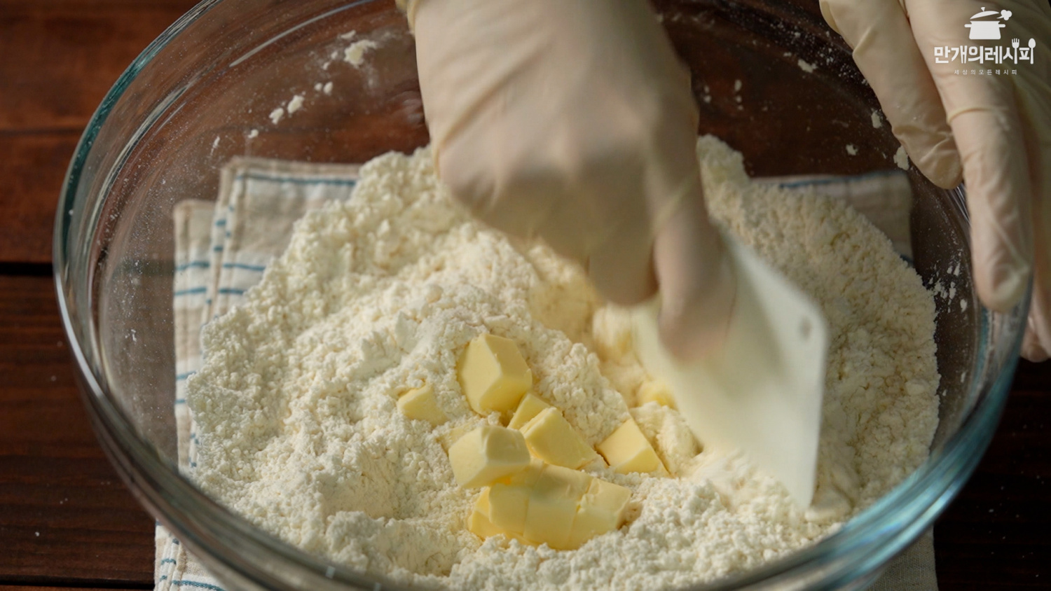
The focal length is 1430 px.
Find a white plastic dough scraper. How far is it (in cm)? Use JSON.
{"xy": [754, 374], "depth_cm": 46.0}
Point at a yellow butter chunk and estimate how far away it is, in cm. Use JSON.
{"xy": [488, 456], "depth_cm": 44.8}
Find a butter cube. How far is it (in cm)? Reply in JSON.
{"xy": [555, 505], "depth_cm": 45.2}
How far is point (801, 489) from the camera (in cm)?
45.1
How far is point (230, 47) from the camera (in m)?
0.54
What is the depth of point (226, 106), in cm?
54.5
